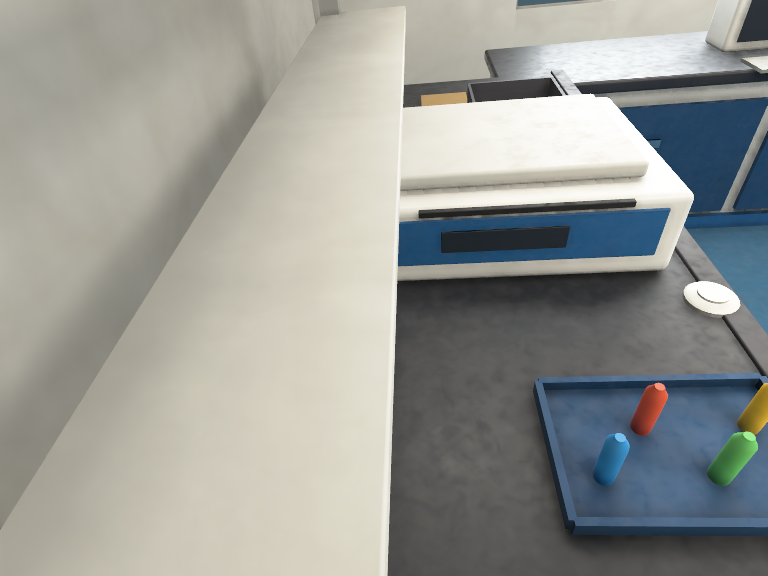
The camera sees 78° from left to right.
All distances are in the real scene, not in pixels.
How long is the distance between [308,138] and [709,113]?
6.991 feet

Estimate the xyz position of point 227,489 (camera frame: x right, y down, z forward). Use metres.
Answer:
(-0.147, 0.189, 0.441)

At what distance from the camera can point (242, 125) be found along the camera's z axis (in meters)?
1.967

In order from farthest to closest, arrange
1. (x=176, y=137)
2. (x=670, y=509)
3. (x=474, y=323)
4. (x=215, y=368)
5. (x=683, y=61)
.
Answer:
(x=683, y=61) → (x=176, y=137) → (x=474, y=323) → (x=670, y=509) → (x=215, y=368)

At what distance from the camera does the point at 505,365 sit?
98.1 centimetres

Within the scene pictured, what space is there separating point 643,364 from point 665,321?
147mm

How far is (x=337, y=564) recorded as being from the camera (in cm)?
38.4

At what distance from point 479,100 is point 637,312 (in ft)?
3.902

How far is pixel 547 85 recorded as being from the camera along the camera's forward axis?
185.5 cm

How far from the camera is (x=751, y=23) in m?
2.159

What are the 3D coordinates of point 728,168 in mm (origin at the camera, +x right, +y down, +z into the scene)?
(1756, -609, 2395)

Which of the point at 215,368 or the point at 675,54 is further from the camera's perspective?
the point at 675,54

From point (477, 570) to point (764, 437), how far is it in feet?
1.791

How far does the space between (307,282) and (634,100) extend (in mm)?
2221

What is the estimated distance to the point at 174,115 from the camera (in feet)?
4.680

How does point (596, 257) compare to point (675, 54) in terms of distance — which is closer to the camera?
point (596, 257)

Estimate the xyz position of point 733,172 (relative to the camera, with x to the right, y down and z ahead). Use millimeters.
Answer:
(1792, -592, 2408)

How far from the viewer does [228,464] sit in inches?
18.14

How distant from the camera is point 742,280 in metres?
2.310

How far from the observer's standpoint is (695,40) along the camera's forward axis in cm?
244.9

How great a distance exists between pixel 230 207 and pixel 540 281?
75.0 centimetres

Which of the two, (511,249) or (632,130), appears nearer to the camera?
(511,249)

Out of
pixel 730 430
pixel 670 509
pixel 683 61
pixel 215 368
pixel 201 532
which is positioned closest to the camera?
pixel 201 532
